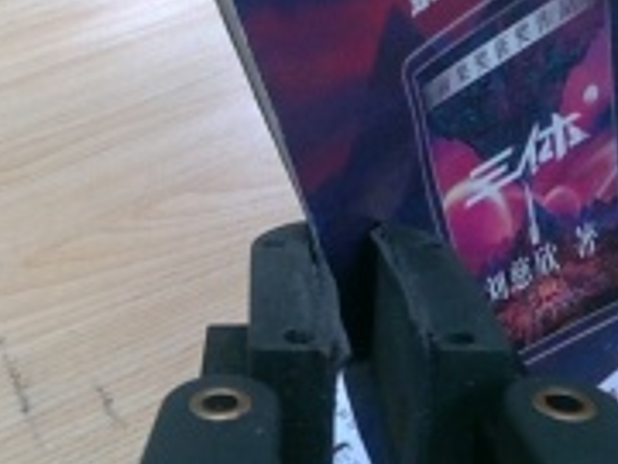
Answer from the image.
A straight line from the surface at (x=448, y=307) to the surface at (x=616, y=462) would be 2 centimeters long.
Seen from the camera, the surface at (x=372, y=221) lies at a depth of 9 centimeters.
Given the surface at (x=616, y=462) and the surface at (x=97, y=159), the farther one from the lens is the surface at (x=97, y=159).
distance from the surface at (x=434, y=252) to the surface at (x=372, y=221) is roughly 1 centimeter
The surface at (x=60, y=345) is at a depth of 22 centimeters.
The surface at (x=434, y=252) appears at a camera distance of 9 centimeters.
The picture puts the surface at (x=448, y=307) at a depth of 8 centimeters.
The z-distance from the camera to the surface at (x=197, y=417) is 7 centimeters.
